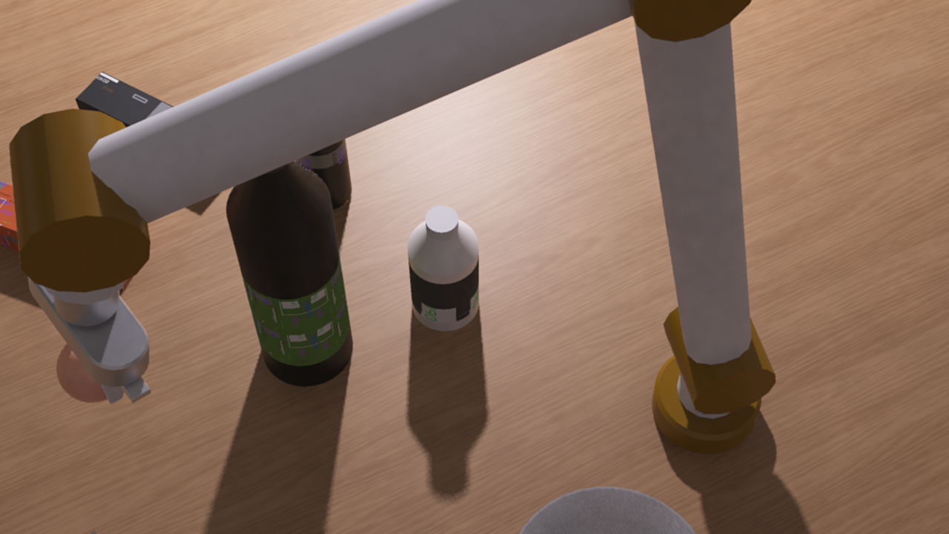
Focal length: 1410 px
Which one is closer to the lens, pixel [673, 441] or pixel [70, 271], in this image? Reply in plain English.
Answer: pixel [70, 271]
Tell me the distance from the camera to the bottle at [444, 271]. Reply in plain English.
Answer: About 129cm.
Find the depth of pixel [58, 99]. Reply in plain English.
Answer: 155cm.
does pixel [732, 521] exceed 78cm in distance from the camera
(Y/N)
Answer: Y.
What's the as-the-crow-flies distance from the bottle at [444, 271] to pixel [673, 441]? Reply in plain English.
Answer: Best guess: 26cm.
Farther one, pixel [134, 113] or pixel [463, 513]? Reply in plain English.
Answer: Probably pixel [134, 113].
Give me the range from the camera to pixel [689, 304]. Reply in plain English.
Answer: It's 112cm away.
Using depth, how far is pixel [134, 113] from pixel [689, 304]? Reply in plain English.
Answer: ~67cm
